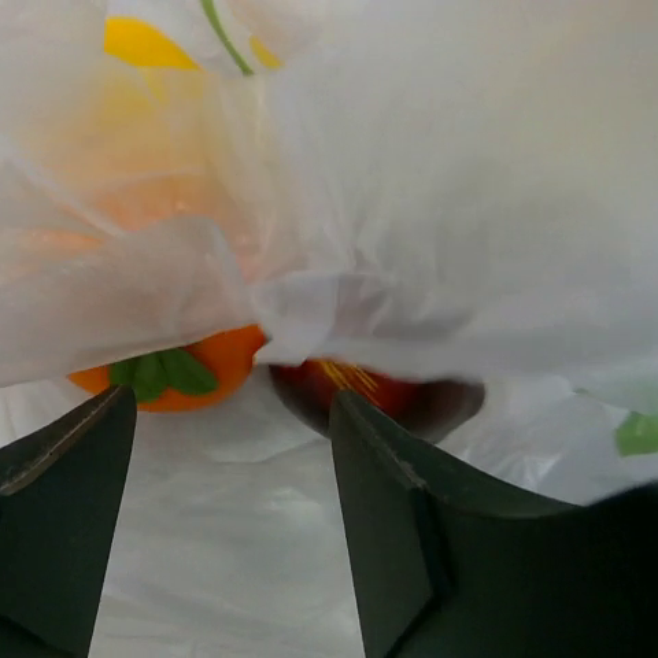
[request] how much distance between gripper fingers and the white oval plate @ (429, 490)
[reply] I don't see a white oval plate.
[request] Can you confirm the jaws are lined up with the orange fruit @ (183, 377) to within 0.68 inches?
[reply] no
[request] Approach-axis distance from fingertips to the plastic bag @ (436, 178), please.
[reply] around 5.6 inches
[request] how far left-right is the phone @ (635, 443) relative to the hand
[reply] There isn't a phone in this view.
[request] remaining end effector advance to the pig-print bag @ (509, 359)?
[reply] The camera can't see the pig-print bag from here.
